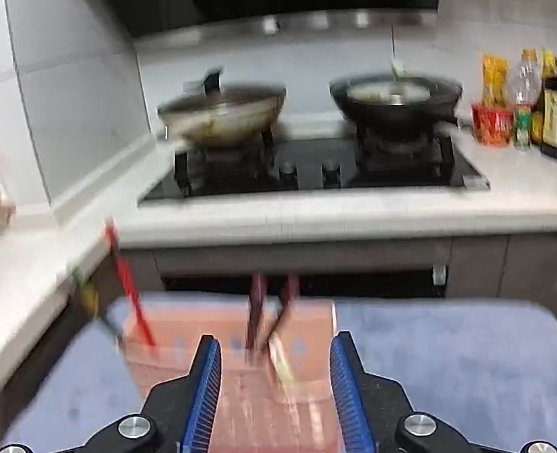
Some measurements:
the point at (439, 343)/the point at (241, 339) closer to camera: The point at (241, 339)
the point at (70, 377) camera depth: 49.6 centimeters
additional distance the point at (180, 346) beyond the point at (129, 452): 31.6 centimeters
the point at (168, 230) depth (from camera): 78.8 centimeters
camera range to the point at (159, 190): 93.3 centimeters
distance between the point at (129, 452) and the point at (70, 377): 52.6 centimeters
